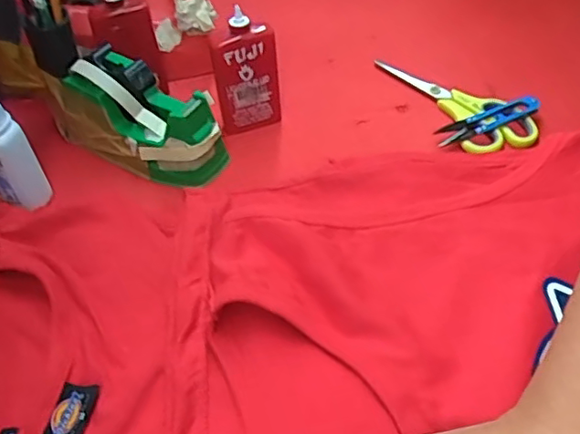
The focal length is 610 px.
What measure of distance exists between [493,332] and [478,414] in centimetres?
6.0

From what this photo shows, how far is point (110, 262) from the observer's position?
44.2cm

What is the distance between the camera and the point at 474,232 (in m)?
0.445

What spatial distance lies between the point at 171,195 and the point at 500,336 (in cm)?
29.3

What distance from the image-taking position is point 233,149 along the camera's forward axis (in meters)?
0.560

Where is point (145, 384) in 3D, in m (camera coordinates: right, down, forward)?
(-0.092, 0.107, 0.387)

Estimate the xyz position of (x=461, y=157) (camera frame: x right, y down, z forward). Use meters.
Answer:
(0.145, -0.051, 0.513)

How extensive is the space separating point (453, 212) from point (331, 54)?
29.0 centimetres

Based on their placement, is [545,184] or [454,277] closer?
[454,277]

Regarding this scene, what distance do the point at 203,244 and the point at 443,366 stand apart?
0.189 m

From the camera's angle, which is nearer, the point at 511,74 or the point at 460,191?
the point at 460,191

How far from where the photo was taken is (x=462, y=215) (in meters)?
0.455

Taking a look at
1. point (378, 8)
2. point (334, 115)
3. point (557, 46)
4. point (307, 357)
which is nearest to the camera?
point (307, 357)

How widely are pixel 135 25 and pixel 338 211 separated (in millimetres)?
277

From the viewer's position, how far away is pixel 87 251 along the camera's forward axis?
0.443 meters

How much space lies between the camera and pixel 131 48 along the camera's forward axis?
599 millimetres

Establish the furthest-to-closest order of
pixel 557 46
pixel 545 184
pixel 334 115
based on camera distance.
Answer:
1. pixel 557 46
2. pixel 334 115
3. pixel 545 184

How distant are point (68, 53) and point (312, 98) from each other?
23.6cm

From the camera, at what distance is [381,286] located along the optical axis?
41.9cm

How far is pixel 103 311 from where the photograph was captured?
422mm

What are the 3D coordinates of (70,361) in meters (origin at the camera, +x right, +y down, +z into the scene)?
(-0.143, 0.095, 0.396)

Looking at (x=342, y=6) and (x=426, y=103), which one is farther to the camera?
(x=342, y=6)

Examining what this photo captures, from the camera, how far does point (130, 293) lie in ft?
1.418
